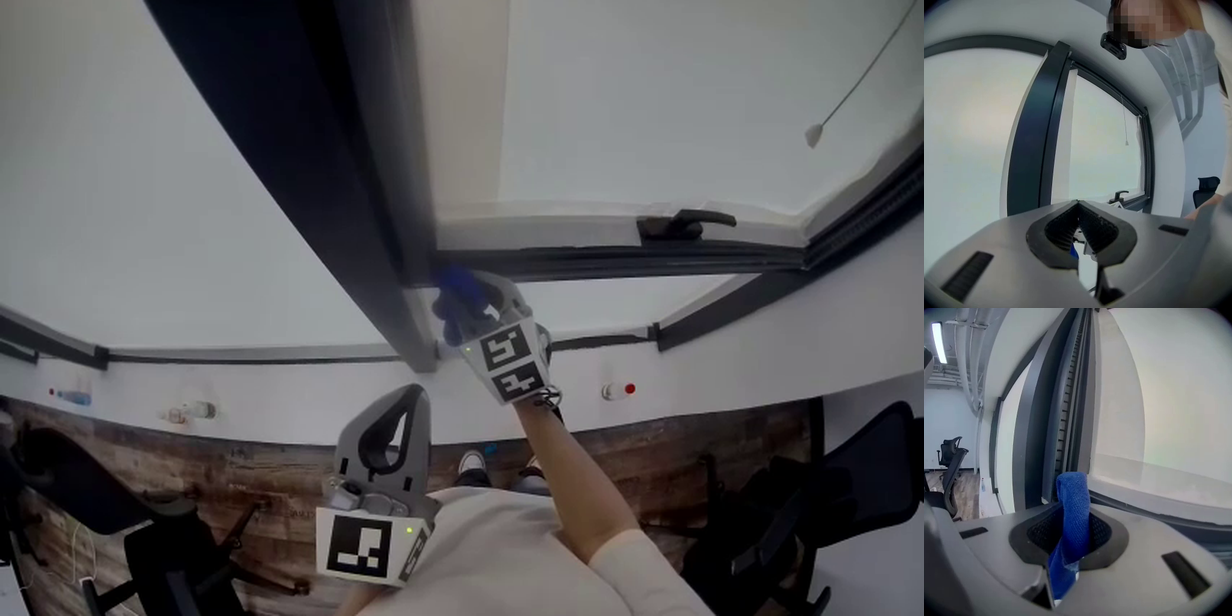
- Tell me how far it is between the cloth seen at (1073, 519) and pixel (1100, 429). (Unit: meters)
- 0.155 metres.
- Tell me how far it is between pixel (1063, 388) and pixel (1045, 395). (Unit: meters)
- 0.031 metres.
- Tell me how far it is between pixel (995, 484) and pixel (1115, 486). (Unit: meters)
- 2.078 metres.
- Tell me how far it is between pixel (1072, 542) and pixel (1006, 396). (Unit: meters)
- 1.813 metres.
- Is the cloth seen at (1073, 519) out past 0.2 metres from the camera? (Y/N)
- N.
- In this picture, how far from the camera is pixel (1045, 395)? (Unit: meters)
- 0.117 metres.
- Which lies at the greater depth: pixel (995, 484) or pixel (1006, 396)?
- Pixel (995, 484).
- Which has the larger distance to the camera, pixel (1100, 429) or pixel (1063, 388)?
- Pixel (1100, 429).
